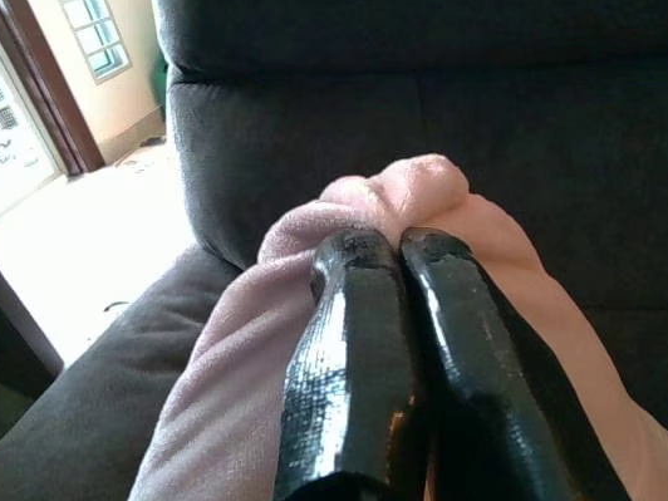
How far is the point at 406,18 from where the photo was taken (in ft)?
1.215

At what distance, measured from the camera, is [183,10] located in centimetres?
43.6

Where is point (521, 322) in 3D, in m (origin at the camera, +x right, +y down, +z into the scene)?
(0.025, 0.009, 0.066)

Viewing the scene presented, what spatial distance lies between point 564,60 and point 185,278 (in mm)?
403

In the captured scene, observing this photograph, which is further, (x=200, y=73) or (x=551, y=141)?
(x=200, y=73)

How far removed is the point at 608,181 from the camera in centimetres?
37.1

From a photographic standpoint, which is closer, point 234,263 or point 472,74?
point 472,74

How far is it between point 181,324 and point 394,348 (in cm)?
45.2

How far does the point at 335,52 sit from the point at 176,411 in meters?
0.353

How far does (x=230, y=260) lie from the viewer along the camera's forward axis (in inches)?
20.48

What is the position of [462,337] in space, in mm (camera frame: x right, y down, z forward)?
(16, 11, 62)

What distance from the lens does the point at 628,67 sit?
35.4 cm

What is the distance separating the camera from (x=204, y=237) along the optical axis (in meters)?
0.533

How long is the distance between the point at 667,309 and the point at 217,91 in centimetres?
42.3

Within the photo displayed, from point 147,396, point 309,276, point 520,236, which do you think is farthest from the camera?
point 147,396

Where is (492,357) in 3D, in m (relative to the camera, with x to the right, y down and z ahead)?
(0.019, 0.013, 0.059)

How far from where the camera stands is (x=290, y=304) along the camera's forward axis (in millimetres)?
115

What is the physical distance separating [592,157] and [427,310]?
360mm

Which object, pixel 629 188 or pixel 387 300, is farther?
pixel 629 188

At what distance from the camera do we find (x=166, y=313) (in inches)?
19.63

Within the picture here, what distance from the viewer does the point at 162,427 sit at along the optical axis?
11.7 cm

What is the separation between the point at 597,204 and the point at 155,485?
1.207 ft

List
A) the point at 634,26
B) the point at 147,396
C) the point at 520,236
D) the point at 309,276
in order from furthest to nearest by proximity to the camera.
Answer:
the point at 147,396
the point at 634,26
the point at 520,236
the point at 309,276
